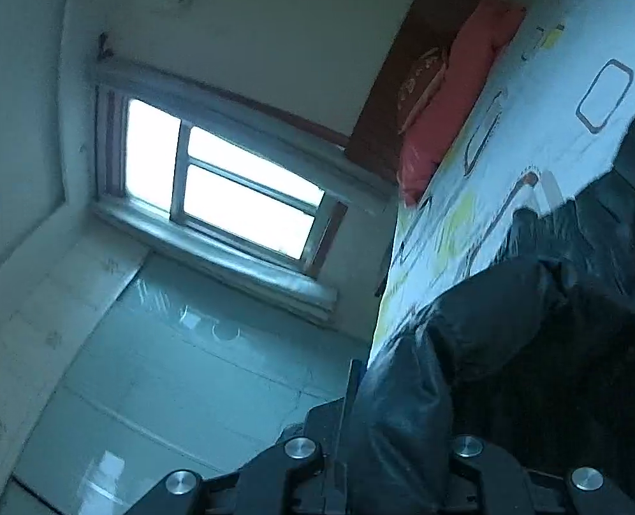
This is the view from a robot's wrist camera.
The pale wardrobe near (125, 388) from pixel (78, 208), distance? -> The pale wardrobe near (125, 388) and pixel (78, 208) are 4.6 feet apart.
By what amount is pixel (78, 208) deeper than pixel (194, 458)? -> Relative to the camera, pixel (78, 208) is deeper than pixel (194, 458) by 2.0 feet.
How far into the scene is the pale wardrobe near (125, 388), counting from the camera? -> The depth of the pale wardrobe near (125, 388) is 7.1 feet.
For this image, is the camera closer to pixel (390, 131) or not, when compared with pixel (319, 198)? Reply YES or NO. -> YES
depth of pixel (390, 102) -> Pixel (390, 102) sits 5.5 feet from the camera.
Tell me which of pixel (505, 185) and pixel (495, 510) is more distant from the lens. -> Comparing pixel (505, 185) with pixel (495, 510), the object at greater depth is pixel (505, 185).
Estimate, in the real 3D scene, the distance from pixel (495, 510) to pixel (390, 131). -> The actual distance between pixel (495, 510) and pixel (390, 131) is close to 6.1 feet.
